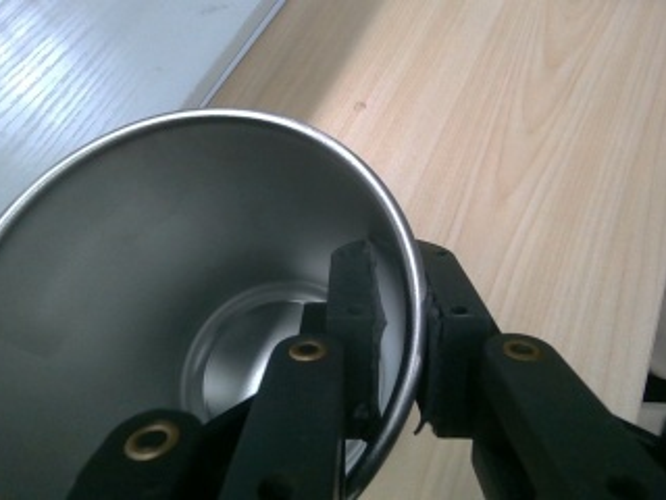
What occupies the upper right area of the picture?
A light brown wood-grain surface
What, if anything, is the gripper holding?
The rim of a steel cup
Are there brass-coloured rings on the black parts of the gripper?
Yes
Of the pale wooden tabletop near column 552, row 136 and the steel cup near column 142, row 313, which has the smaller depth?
Between the pale wooden tabletop near column 552, row 136 and the steel cup near column 142, row 313, the one closer to the camera is the steel cup.
